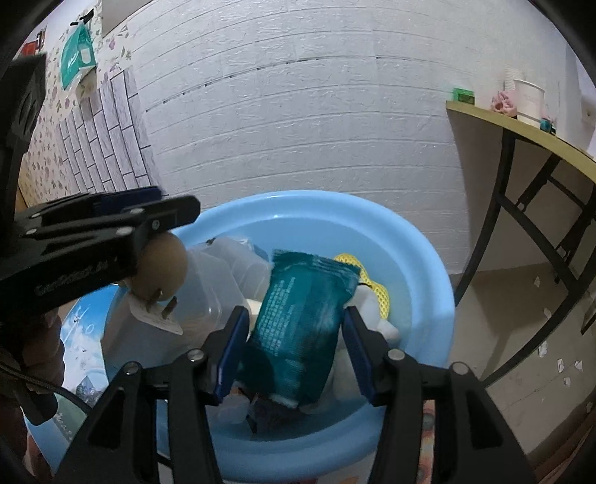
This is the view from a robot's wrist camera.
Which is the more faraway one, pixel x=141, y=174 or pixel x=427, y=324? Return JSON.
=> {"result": "pixel x=141, y=174"}
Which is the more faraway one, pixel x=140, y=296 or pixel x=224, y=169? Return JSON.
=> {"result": "pixel x=224, y=169"}
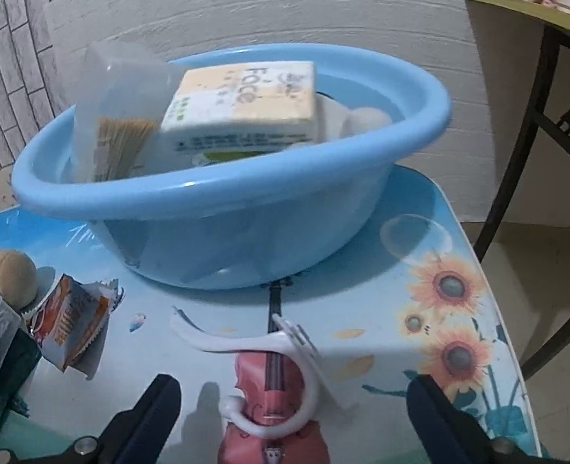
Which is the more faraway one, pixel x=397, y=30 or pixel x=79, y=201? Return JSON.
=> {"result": "pixel x=397, y=30"}
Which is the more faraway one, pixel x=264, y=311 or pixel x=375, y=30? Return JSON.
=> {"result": "pixel x=375, y=30"}
